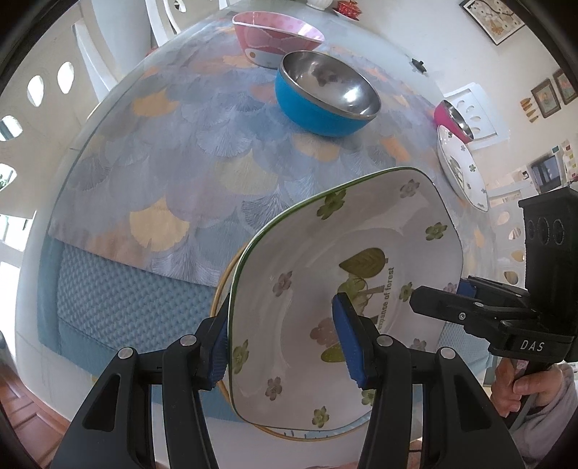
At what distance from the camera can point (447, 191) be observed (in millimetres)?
302

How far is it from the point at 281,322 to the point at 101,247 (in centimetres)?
15.0

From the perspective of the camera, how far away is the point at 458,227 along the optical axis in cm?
28.8

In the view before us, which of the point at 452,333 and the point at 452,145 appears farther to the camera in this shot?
the point at 452,145

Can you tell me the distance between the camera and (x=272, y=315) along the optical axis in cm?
10.2

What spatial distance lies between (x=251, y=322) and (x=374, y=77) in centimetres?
49.2

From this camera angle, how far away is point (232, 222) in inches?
6.80

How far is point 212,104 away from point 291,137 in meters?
0.094

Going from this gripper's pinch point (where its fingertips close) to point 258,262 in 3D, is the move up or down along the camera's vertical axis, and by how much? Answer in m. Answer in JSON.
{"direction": "up", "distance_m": 0.026}

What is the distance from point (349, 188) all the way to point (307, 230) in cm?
2.7

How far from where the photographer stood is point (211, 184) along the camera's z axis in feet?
0.572

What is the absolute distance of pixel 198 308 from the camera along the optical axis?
5.85 inches

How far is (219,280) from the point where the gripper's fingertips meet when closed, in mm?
57

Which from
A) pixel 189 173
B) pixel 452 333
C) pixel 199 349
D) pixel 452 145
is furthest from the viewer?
pixel 452 145

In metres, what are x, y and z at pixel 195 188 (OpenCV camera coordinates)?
(-0.075, -0.043, 0.169)

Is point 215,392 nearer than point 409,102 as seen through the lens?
Yes

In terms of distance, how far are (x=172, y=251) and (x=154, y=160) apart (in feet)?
0.281

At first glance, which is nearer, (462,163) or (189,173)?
(189,173)

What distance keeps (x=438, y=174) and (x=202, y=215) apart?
365mm

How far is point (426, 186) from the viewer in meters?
0.117

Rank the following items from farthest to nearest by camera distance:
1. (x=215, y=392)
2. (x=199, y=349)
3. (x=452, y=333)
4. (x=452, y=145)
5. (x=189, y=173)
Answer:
(x=452, y=145) > (x=452, y=333) > (x=189, y=173) > (x=215, y=392) > (x=199, y=349)

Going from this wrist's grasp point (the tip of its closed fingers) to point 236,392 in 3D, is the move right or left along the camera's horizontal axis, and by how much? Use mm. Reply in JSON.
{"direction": "left", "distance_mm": 23}

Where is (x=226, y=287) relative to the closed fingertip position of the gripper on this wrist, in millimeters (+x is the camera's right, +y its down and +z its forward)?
(-44, 0, 26)

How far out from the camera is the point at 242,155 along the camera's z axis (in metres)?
0.190

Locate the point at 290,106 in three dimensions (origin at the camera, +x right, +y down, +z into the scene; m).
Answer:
(0.003, -0.127, 0.184)

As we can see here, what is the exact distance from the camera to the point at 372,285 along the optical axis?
0.134m

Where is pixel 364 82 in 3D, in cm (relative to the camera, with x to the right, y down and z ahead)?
(9.1, -18.7, 20.1)
